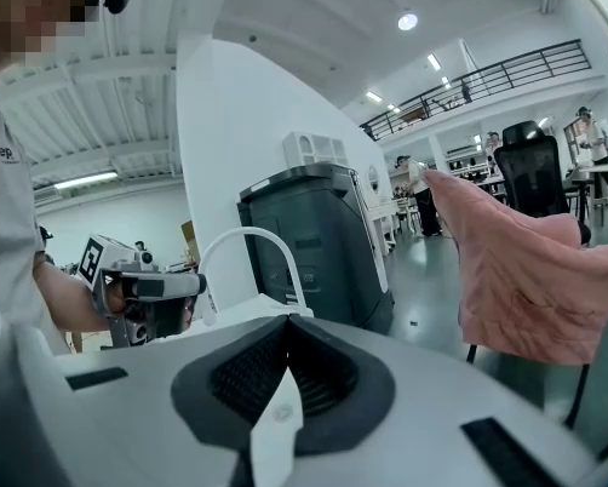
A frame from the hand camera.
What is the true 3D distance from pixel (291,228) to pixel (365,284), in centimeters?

43.6

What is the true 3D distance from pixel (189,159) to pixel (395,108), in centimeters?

612.2

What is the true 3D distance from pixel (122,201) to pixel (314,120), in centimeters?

393.2

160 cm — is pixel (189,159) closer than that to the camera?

Yes.

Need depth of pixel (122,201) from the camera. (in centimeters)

261.0

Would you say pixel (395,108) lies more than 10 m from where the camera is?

No.

